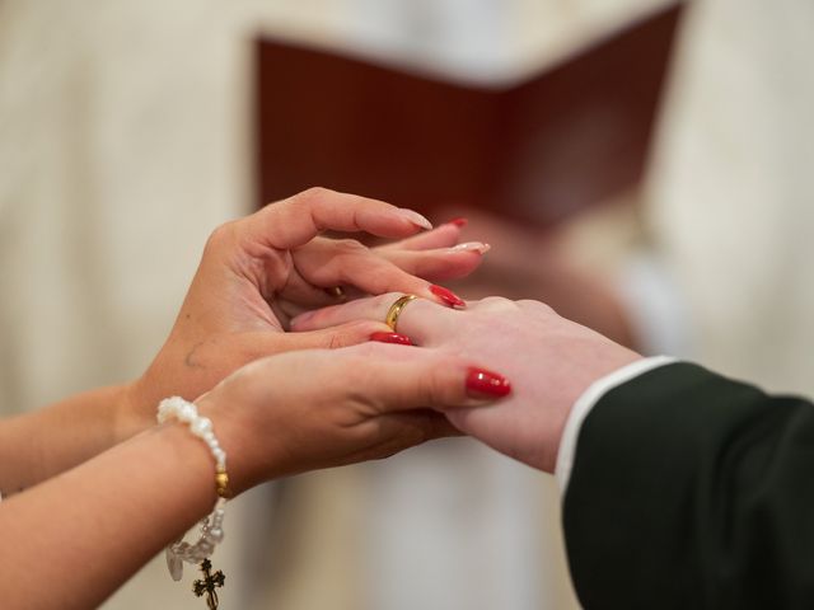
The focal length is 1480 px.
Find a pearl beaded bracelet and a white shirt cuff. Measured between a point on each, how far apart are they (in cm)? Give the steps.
Pearl beaded bracelet: at (220, 486), depth ~ 71.4 cm
White shirt cuff: at (589, 406), depth ~ 69.8 cm
Gap across the image ~ 18.0 cm
Depth gap = 71.4 - 69.8 = 1.6 cm
Straight-line distance = sqrt(gap across the image**2 + depth gap**2) = sqrt(18.0**2 + 1.6**2) = 18.1 cm
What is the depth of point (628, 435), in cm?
67.8
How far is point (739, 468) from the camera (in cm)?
66.4
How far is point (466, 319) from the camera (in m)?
0.775
